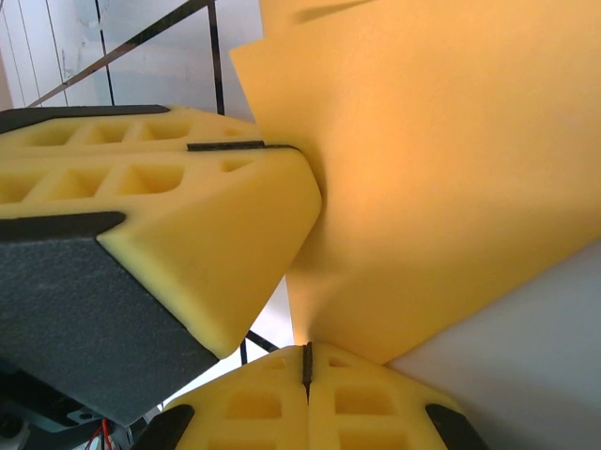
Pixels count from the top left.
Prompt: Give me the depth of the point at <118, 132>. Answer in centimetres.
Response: Around 8.1 centimetres.

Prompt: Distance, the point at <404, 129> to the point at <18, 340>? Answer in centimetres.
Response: Around 7.2 centimetres.

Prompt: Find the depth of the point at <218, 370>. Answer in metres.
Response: Around 0.144 metres.

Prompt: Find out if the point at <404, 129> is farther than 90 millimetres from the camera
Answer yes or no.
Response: No.

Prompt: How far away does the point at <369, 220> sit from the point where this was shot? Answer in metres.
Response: Around 0.072 metres.

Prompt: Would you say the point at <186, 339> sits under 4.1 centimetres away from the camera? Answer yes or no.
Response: No.

